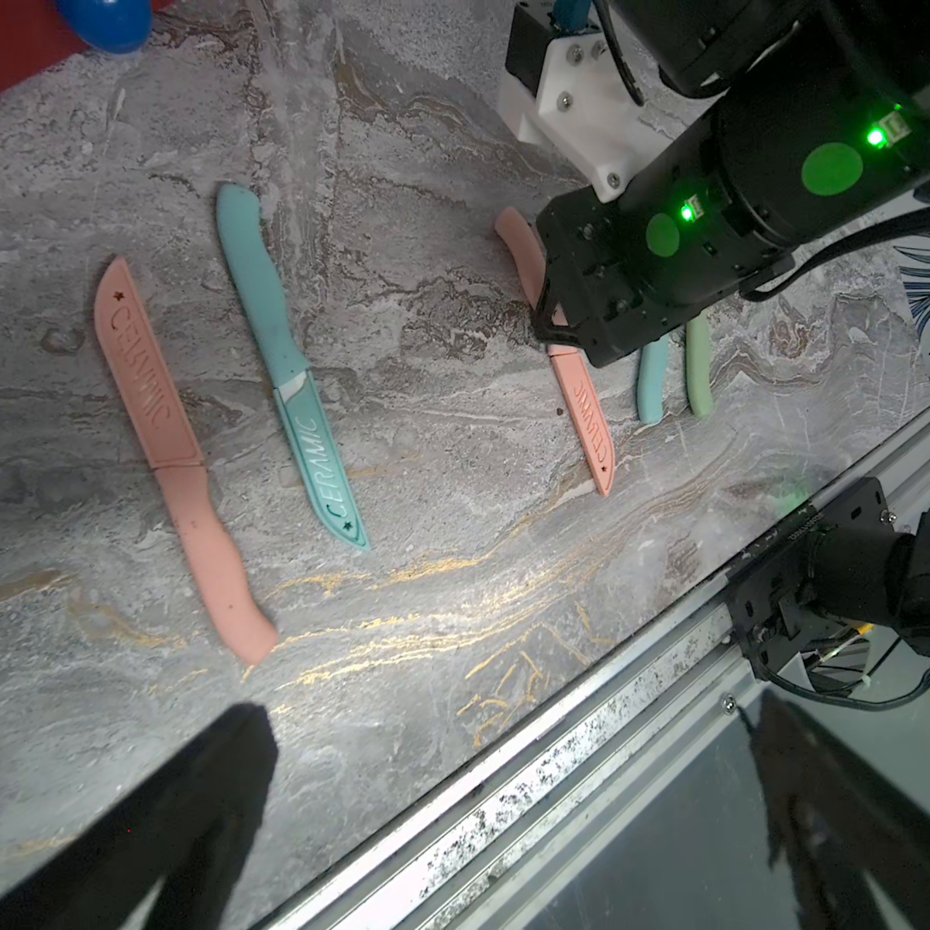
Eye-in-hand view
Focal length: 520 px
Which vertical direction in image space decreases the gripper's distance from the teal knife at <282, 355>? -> Up.
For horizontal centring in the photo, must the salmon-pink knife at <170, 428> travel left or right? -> Right.
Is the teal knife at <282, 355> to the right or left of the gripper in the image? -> Left.
